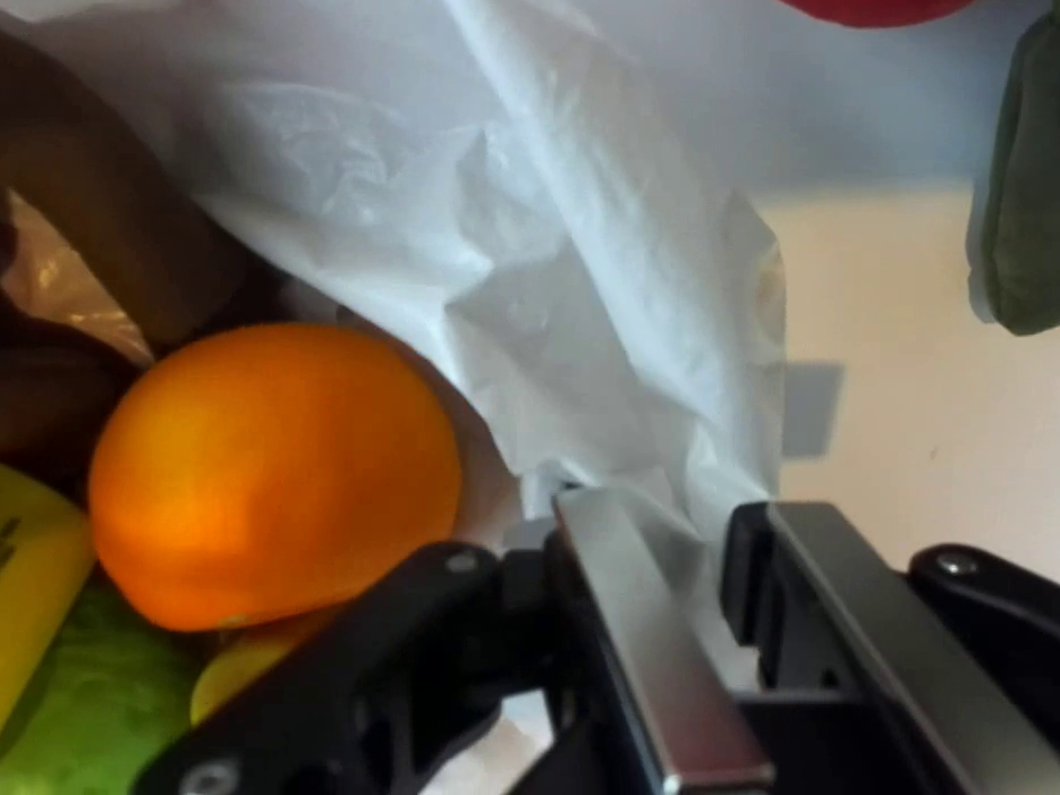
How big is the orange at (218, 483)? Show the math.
Actual span ~ 7.2 cm
Edge pixels: (90, 517), (448, 424)
Span in pixels = sqrt((448 - 90)**2 + (517 - 424)**2) = 370 px
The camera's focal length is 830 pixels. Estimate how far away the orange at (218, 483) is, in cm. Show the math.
Depth = focal length * actual span / span in pixels = 830 * 7.2 / 370 = 16.2 cm
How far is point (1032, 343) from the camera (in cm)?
22.3
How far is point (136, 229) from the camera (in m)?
0.161
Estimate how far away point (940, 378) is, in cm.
22.7
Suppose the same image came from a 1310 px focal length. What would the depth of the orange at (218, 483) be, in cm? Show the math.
Depth = focal length * actual span / span in pixels = 1310 * 7.2 / 370 = 25.5 cm
